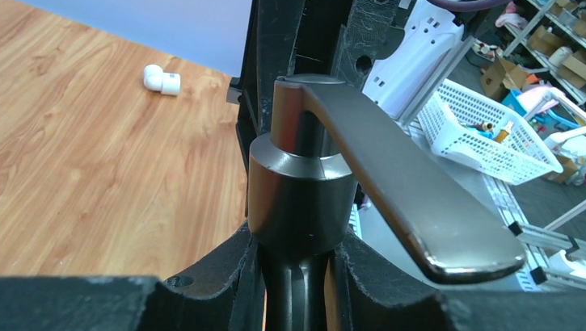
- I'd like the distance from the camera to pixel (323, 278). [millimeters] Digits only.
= 104
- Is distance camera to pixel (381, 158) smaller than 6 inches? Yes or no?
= Yes.
